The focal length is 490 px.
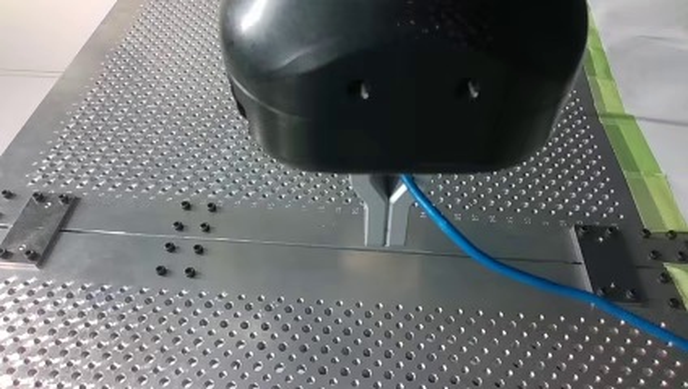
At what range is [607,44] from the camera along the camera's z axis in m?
0.827

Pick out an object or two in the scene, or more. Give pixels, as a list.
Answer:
- cable (489,258)

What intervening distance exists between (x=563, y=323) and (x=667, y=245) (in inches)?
6.90

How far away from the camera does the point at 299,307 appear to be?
19.41 inches

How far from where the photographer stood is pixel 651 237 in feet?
1.838

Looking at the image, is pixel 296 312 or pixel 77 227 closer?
pixel 296 312

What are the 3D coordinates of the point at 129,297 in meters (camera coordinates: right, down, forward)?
(-0.222, 0.088, 0.498)

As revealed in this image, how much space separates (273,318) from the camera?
48.5cm

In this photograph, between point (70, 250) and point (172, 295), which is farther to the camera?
point (70, 250)

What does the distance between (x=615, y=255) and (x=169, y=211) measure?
0.501 meters

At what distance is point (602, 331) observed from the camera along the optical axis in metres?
0.483

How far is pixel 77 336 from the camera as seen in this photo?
1.538ft

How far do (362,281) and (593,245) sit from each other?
26.0 cm

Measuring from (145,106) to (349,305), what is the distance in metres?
0.425

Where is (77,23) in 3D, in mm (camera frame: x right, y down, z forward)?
(-481, -330, 873)

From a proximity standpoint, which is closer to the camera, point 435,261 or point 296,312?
point 296,312

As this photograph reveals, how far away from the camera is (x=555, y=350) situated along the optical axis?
468 mm

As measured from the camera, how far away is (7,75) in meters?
0.771
